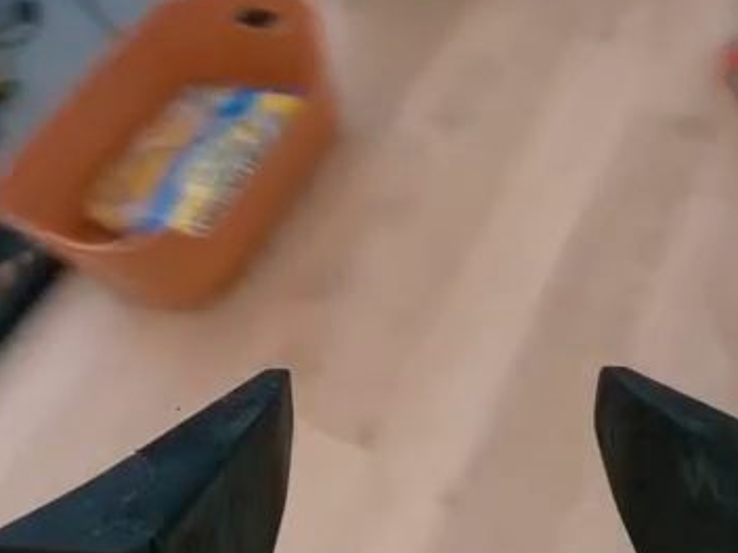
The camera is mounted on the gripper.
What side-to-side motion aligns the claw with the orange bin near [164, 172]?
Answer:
15.2 cm left.
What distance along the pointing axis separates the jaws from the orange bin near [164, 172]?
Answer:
33.1 cm.
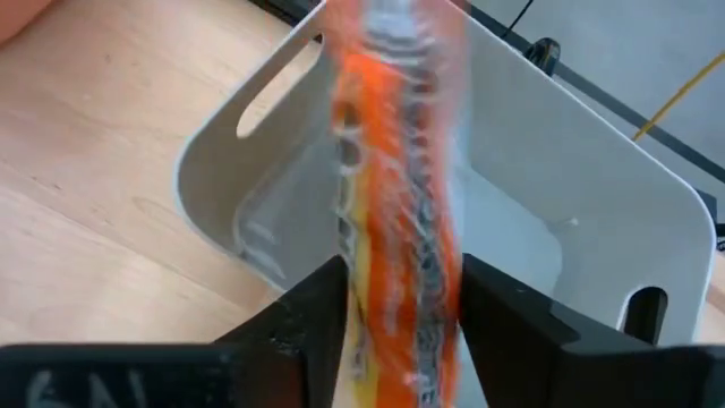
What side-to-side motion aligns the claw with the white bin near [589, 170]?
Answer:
9.8 cm right.
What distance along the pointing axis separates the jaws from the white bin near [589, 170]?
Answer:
7.4 cm.
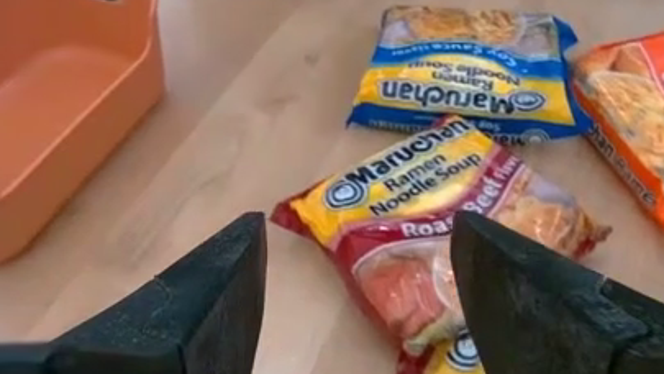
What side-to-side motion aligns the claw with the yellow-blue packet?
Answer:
8.4 cm right.
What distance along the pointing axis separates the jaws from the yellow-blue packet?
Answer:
23.1 cm.
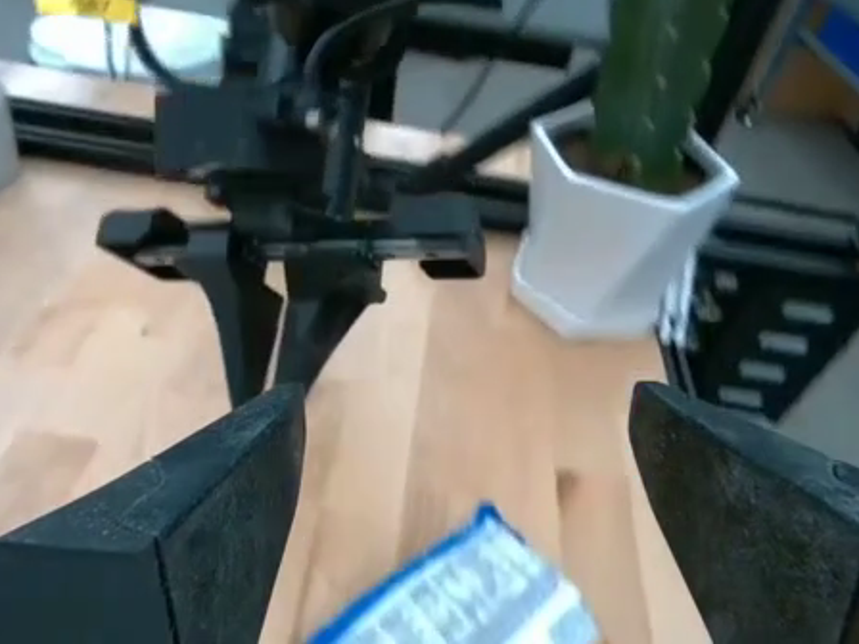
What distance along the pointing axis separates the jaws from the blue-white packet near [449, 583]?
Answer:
14.7 cm.
